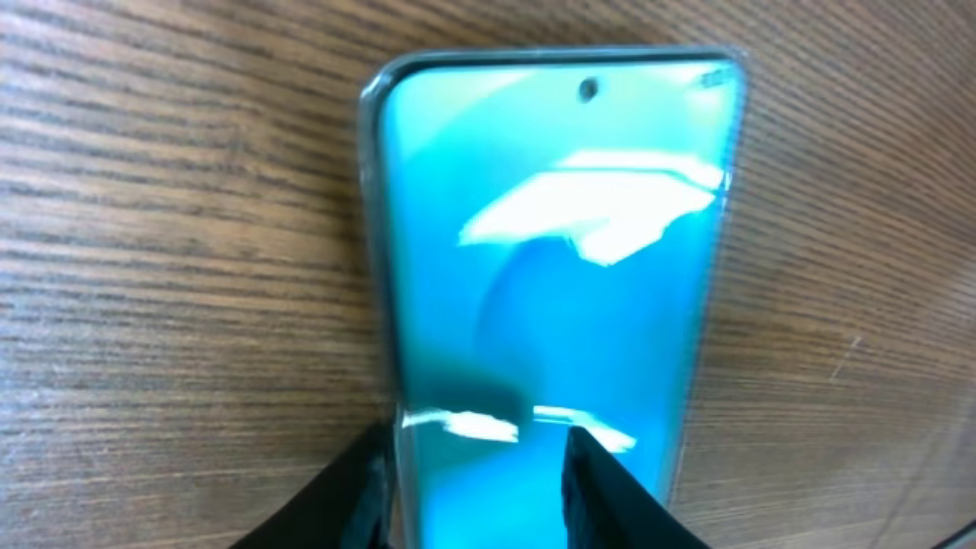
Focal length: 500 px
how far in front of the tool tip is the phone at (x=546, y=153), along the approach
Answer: 0.4 inches or so.
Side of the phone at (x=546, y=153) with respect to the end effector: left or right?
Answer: Right, that's it.
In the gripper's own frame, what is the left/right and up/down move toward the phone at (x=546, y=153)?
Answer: You'd move 0.4 inches to the right and 2.2 inches up.
